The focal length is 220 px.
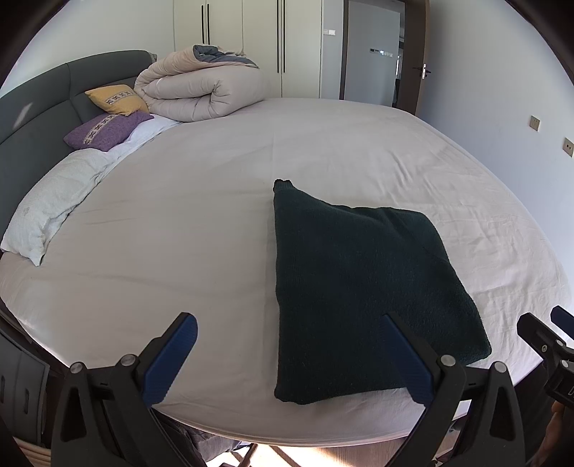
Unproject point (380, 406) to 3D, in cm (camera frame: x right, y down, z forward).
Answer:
(8.9, 14.8, 15.7)

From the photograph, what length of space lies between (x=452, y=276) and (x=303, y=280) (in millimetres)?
182

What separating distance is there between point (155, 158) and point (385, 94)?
403.1cm

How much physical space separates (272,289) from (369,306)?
4.35 inches

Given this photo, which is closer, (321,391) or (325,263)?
(321,391)

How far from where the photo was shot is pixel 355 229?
26.2cm

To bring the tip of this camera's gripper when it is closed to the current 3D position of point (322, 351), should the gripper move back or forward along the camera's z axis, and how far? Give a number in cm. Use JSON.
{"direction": "forward", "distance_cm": 4.1}

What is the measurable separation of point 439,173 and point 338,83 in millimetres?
2445

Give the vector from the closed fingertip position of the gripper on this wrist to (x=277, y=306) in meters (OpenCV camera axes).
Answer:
(-0.010, 0.027, 0.107)

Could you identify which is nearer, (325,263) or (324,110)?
(325,263)

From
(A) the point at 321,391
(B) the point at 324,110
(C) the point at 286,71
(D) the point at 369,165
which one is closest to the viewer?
(A) the point at 321,391

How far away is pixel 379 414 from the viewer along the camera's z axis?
15.2 cm

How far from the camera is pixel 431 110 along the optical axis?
160.1 cm

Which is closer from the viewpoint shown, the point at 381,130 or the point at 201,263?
the point at 201,263

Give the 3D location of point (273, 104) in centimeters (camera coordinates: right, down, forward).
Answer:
(-7.4, -86.0, 109.6)

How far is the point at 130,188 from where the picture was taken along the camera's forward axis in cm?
45.5

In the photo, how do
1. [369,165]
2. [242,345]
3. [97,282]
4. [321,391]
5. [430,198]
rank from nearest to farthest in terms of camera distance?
1. [321,391]
2. [242,345]
3. [97,282]
4. [430,198]
5. [369,165]

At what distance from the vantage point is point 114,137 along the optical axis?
2.158 ft

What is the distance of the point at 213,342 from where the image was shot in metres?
0.205

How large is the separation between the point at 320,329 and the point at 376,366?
0.067 m

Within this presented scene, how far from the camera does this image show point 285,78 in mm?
1832

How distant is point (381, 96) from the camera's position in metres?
2.936

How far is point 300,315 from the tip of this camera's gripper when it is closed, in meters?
0.064

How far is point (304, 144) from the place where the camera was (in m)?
0.574

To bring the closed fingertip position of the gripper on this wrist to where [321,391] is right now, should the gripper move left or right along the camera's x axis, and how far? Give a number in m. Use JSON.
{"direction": "right", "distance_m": 0.029}

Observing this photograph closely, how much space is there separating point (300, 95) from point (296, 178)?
2155mm

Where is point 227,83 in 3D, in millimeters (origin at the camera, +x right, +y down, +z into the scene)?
(-277, -784, 796)
